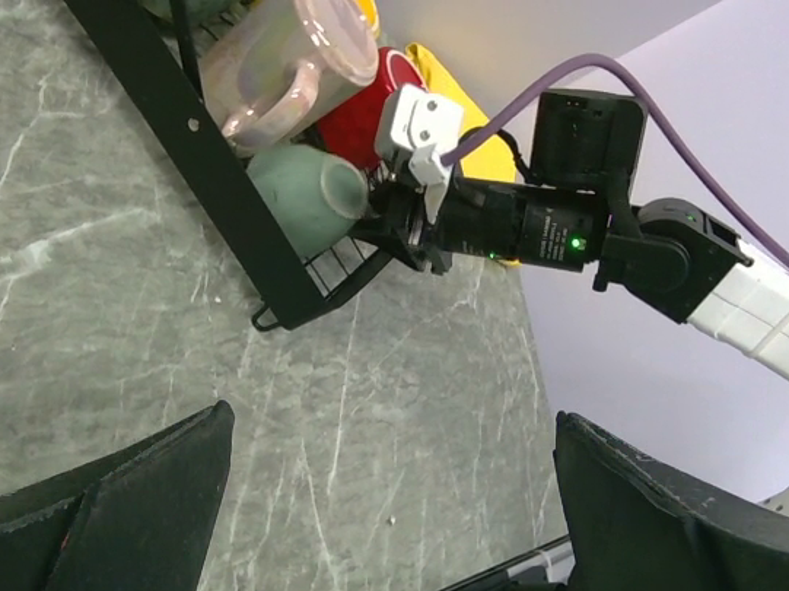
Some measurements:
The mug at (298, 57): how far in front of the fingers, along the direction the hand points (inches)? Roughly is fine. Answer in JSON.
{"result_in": 12}
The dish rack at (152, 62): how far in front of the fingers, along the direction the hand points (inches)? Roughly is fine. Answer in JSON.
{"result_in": 11}
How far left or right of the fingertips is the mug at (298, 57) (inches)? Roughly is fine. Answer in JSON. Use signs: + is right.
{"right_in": -3}
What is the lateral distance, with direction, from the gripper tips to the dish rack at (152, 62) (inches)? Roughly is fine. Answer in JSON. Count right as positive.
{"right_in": -6}
